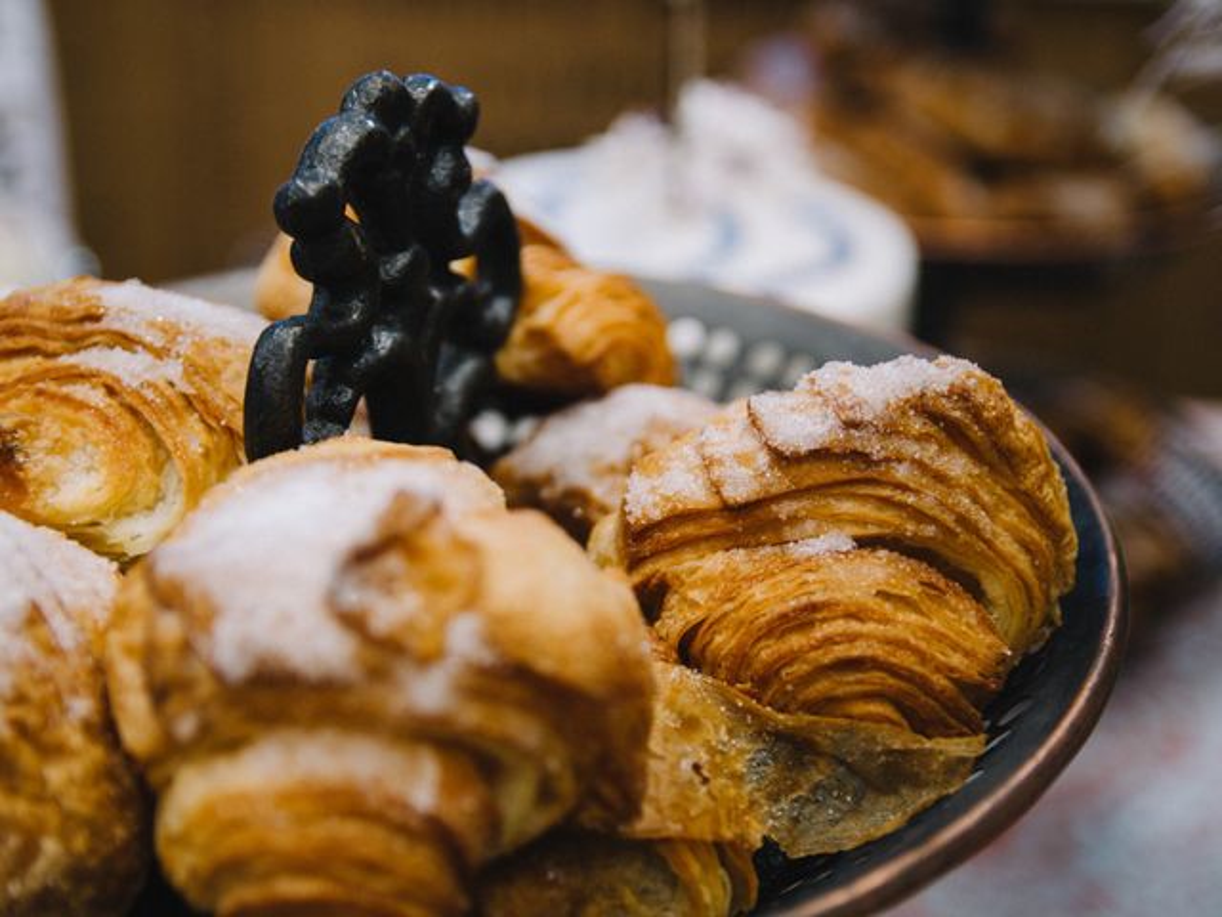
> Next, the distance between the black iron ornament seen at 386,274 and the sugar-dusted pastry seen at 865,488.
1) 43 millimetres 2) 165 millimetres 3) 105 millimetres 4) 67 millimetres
3) 105 millimetres
